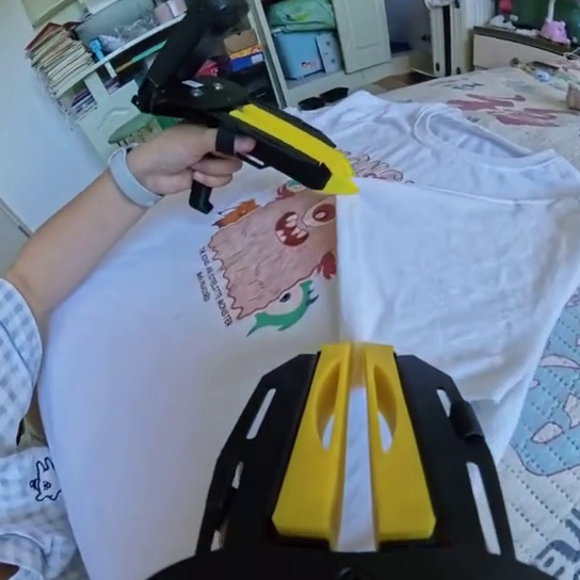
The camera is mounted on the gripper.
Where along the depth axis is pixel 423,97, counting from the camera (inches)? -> 23.0 in
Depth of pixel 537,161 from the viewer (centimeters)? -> 29.7 cm
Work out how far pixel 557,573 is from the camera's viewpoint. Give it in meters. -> 0.074 m
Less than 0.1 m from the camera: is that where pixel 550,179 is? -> no
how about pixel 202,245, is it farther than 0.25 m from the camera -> yes
